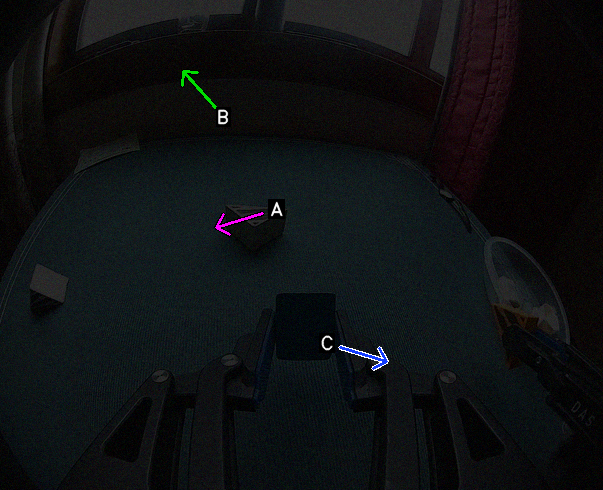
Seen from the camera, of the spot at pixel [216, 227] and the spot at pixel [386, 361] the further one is the spot at pixel [216, 227].
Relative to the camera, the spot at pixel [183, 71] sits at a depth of 33.3 cm.
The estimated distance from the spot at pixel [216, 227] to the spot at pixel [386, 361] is 20.1 cm.
